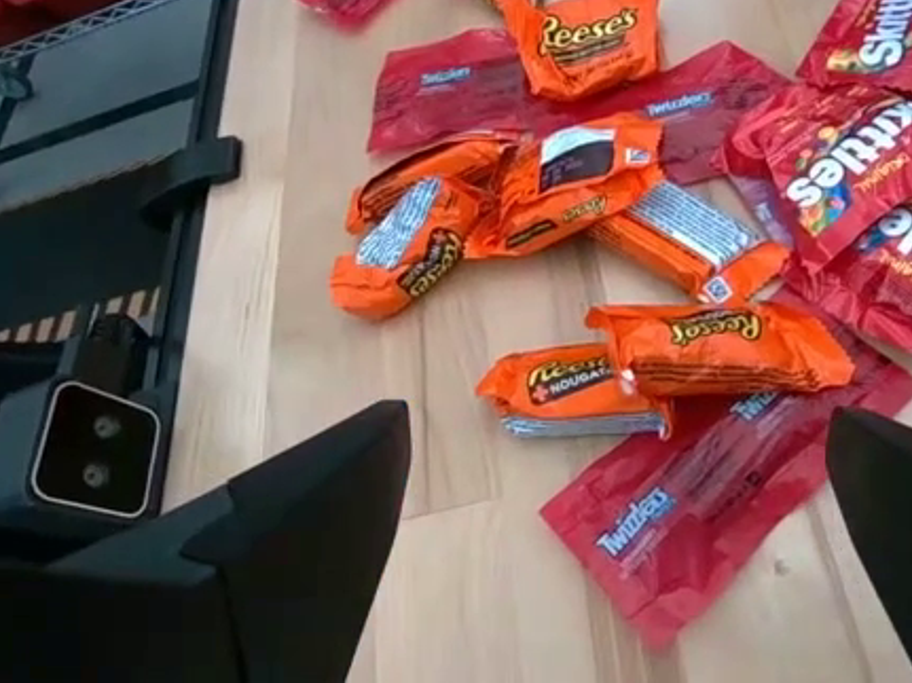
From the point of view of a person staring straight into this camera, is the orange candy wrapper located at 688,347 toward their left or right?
left
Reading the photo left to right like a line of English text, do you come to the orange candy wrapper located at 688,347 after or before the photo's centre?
after
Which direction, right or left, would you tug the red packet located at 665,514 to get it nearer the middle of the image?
left
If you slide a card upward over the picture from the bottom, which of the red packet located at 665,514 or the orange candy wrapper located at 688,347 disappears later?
the orange candy wrapper
